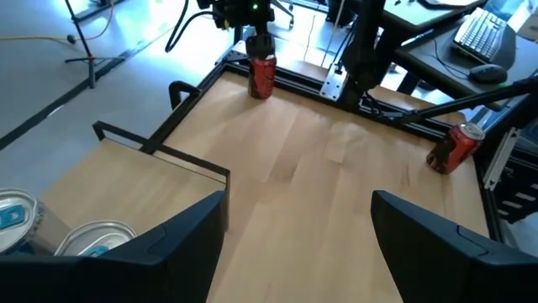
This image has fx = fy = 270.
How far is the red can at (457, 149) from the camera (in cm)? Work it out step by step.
Physical size ≈ 6.2 cm
Opposite edges: (445, 137), (466, 158)
Size in pixels = √((466 − 445)² + (158 − 137)²) = 30 px
Depth = focal length × physical size / size in pixels = 270 × 6.2 / 30 = 55.8 cm
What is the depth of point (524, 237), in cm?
151.7
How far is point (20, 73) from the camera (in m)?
1.840
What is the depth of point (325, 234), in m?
0.513
